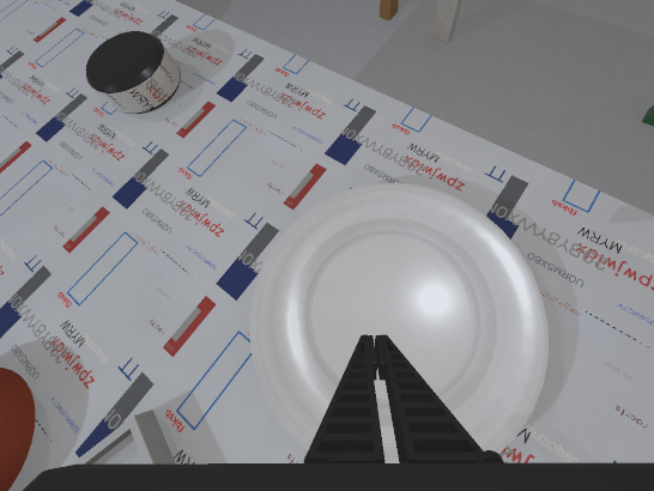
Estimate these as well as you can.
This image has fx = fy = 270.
Input: How much farther from the viewer is the can at (133, 72) than the plate at (406, 294)? I need it in inches. Return JSON.
Output: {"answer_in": 3.4}
Input: How far away from the viewer does the spot at pixel (288, 116) sit? I need it in inches. Return JSON.
Output: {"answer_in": 11.0}
Input: Find the distance between the can at (133, 72) and the plate at (406, 294). I need it in inches. Return JSON.
Output: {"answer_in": 13.3}
Input: distance from camera to the spot at pixel (598, 399)? I need it in inches. Return JSON.
Output: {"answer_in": 6.2}
